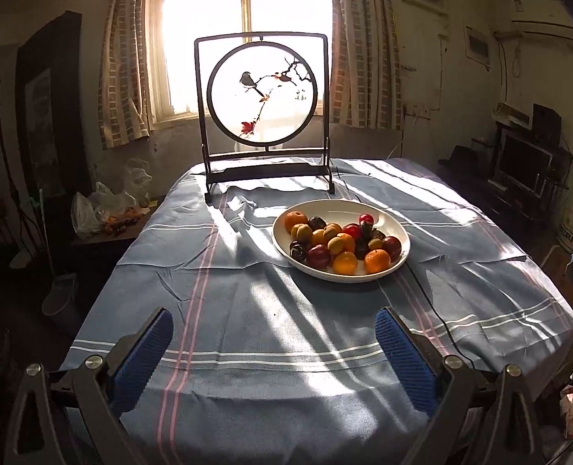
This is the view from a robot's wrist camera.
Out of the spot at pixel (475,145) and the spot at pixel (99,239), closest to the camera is the spot at pixel (99,239).
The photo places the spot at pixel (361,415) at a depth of 7.4 inches.
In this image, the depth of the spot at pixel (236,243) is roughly 18.0 inches.
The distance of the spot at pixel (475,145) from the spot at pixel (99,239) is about 92.5 inches.
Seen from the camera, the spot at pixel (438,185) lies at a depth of 28.8 inches.
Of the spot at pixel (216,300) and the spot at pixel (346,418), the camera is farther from the spot at pixel (216,300).
